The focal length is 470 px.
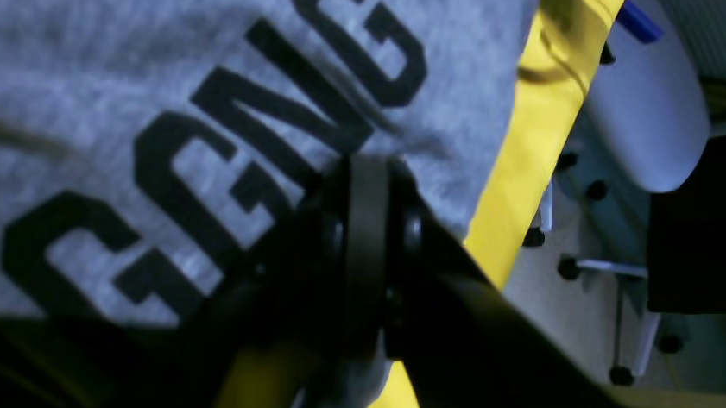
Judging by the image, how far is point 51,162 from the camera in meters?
0.099

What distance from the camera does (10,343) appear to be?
0.092m

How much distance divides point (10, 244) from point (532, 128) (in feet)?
0.738

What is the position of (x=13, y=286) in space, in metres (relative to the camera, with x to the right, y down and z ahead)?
(-0.071, 0.017, 0.093)

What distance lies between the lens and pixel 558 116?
0.268 m

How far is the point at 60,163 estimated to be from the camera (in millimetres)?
99

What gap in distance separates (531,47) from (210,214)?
222mm

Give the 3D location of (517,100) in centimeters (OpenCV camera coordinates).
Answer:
(7.9, -5.2, 24.3)

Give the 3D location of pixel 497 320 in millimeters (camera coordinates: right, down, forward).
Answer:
(21, 18, 71)

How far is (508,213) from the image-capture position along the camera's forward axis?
0.217 metres

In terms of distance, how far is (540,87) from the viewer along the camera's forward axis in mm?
261

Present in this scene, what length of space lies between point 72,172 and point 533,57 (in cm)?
23.8

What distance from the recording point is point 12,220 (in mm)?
94

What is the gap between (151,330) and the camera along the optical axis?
0.334ft

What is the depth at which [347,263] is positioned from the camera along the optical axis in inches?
3.88
